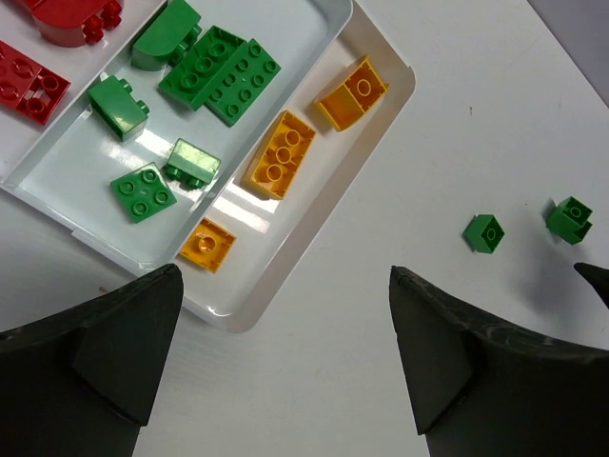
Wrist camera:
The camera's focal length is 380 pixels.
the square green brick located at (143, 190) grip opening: 3cm
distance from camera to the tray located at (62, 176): 25cm
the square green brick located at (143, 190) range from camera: 25cm
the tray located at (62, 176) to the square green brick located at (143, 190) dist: 5cm
